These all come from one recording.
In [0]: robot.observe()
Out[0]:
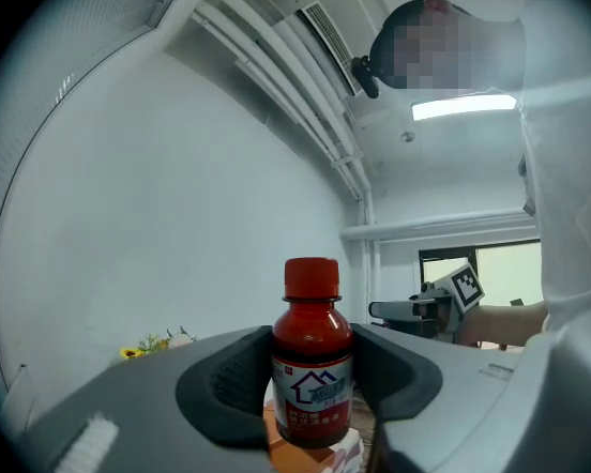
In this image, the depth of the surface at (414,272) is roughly 7 feet.
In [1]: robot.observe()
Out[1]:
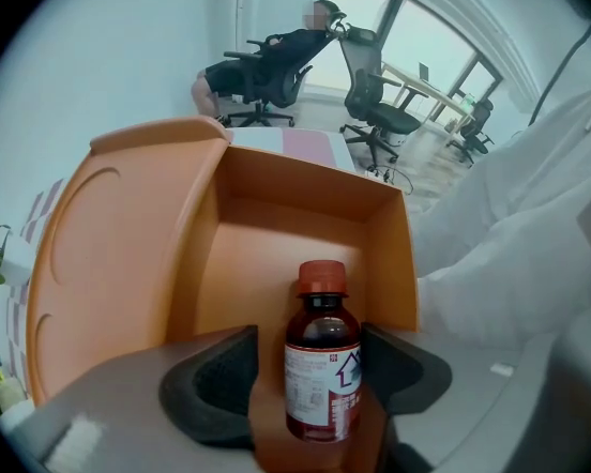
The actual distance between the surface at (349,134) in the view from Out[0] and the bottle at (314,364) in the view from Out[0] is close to 7 feet.
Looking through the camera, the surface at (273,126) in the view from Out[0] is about 5 feet away.
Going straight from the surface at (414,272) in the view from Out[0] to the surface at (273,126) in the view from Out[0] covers 9 feet.
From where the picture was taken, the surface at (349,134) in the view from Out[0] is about 5 feet away.
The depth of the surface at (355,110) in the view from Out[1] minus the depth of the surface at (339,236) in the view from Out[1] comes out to 3 feet.
